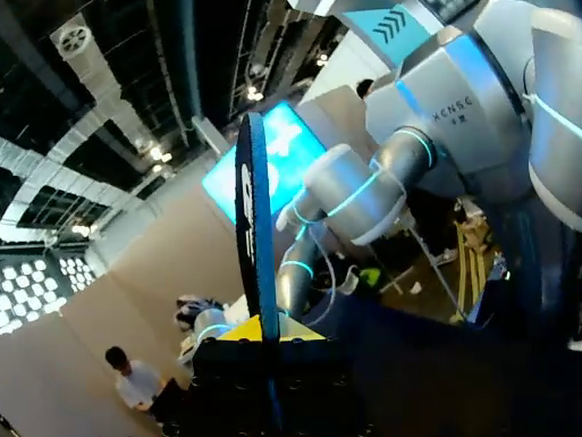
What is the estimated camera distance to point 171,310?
225.8 cm

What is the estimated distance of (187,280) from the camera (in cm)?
228.1

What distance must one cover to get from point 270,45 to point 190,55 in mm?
2241

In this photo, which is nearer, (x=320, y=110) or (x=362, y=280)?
(x=362, y=280)

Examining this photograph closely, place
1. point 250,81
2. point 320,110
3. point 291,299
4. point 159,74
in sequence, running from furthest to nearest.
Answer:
point 250,81 > point 159,74 > point 320,110 > point 291,299

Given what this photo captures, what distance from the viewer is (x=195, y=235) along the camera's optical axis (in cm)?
227.8

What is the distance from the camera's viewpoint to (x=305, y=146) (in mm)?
1728

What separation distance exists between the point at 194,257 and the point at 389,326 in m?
2.068

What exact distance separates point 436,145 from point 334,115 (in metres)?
2.310

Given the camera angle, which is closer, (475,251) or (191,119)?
(475,251)

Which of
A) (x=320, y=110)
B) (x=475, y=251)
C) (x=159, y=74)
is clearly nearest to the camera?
(x=475, y=251)

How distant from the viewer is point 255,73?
5.675 meters

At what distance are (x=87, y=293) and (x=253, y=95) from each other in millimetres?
6591

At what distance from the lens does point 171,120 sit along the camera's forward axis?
18.382 feet

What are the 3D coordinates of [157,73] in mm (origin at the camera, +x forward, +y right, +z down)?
(3866, -2796, -3158)

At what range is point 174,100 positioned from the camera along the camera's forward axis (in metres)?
4.989

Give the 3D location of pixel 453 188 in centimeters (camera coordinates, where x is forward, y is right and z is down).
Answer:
(50.6, 41.4, -7.6)

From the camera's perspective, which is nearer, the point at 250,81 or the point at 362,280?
the point at 362,280

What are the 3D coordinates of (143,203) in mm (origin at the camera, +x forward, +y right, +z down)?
(6282, -4443, -467)

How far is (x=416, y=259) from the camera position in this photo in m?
2.083

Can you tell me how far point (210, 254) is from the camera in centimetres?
230.7

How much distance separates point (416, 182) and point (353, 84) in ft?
10.105

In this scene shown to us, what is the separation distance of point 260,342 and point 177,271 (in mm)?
2522
